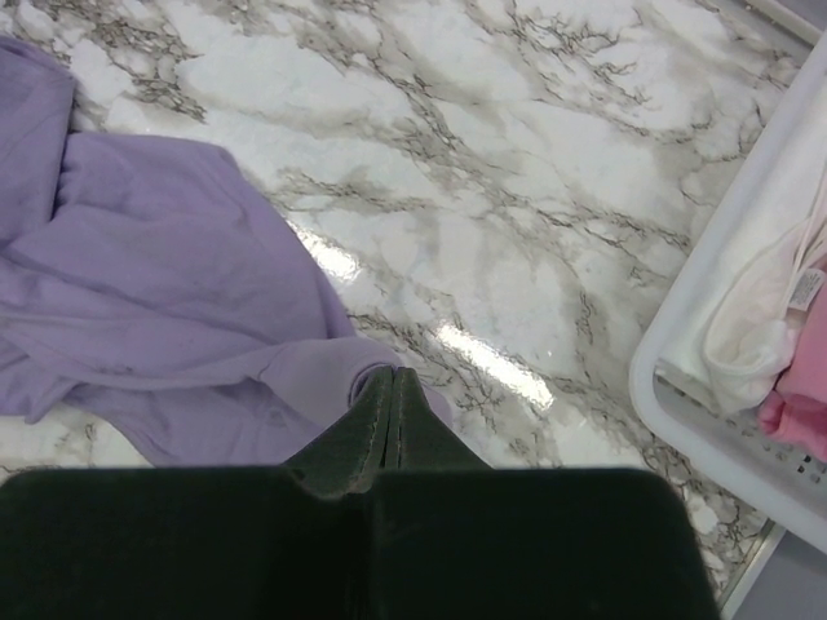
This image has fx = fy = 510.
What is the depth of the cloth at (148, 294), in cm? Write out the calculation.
Physical size ≈ 22.7 cm
Edge pixels: (86, 410), (226, 152)
Size in the image = √((226 - 86)² + (410 - 152)²) = 294 px
Depth = focal length × physical size / size in the image = 510 × 22.7 / 294 = 39.4 cm
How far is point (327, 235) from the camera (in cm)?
40.7
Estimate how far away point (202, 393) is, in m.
0.392
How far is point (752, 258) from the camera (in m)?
0.342
